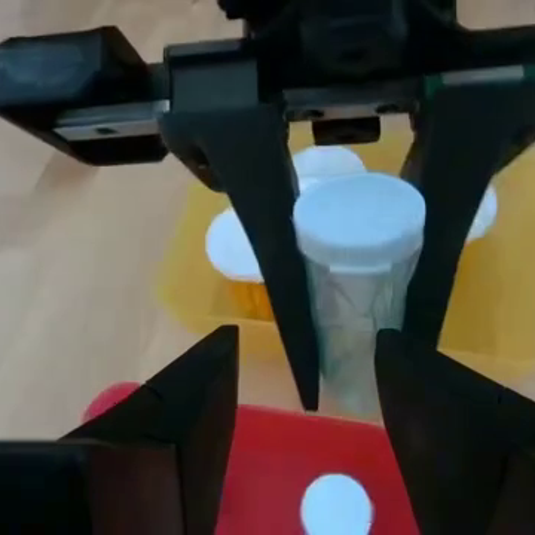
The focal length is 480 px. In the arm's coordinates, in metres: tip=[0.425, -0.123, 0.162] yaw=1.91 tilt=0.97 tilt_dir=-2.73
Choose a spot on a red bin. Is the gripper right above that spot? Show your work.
Red bin: at (259, 476)
Where the gripper would land: (309, 386)
Offset right in the picture ≈ -0.023 m
Offset up in the picture ≈ -0.002 m
Picture right, in the arm's axes = (cos(yaw), sin(yaw)) = (cos(1.91), sin(1.91)) = (-0.333, 0.943)
Picture up, in the arm's axes = (-sin(yaw), cos(yaw)) = (-0.943, -0.333)
Move = offset right × picture right + offset up × picture up = -0.023 × (-0.333, 0.943) + (-0.002) × (-0.943, -0.333) = (0.010, -0.021) m
Goal = tip + move = (0.425, -0.123) + (0.010, -0.021) = (0.435, -0.144) m
Length of the move = √(0.010² + (-0.021)²) = 0.023 m
Lined up (within 0.02 m)? 0.023 ≥ 0.02, so no
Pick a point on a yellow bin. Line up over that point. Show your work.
Yellow bin: at (526, 283)
Where the gripper would land: (309, 386)
Offset right in the picture ≈ 0.118 m
Offset up in the picture ≈ 0.097 m
Picture right, in the arm's axes = (cos(yaw), sin(yaw)) = (cos(1.91), sin(1.91)) = (-0.333, 0.943)
Picture up, in the arm's axes = (-sin(yaw), cos(yaw)) = (-0.943, -0.333)
Move = offset right × picture right + offset up × picture up = 0.118 × (-0.333, 0.943) + 0.097 × (-0.943, -0.333) = (-0.131, 0.079) m
Goal = tip + move = (0.425, -0.123) + (-0.131, 0.079) = (0.294, -0.044) m
Length of the move = √((-0.131)² + 0.079²) = 0.153 m
Lined up before moving (within 0.02 m)? 0.153 ≥ 0.02, so no
